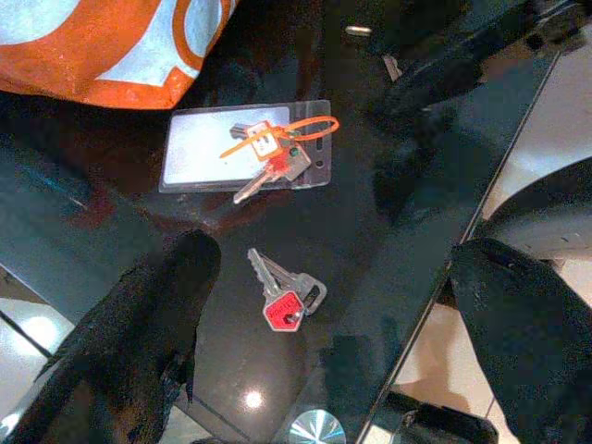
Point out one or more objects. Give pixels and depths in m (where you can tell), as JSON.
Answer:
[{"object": "clear sleeve", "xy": [200, 148]}, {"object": "red-tagged keys", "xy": [285, 298], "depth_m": 0.210}, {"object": "orange tie", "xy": [277, 139]}]

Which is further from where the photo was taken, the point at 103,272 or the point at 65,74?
the point at 103,272

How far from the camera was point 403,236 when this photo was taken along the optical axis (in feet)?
0.727

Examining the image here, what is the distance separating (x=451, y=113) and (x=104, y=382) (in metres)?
0.242

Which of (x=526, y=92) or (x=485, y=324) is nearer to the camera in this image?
(x=485, y=324)

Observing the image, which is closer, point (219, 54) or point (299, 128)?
point (299, 128)

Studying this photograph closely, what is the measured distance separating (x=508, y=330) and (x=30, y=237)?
280 millimetres

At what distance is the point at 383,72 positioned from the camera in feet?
0.827

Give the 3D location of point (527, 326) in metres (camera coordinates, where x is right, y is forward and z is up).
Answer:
(0.044, 0.071, -0.020)

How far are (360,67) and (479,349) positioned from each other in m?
0.217

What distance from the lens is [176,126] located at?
9.87 inches

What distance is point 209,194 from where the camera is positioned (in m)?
0.239

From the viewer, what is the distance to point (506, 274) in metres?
0.080

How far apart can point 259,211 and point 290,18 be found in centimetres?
15.1

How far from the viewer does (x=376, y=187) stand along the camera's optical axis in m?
0.231

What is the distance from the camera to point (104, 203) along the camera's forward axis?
24.8 centimetres

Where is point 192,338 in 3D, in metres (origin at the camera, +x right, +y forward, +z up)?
(-0.024, 0.084, -0.026)

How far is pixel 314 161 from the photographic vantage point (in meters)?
0.230
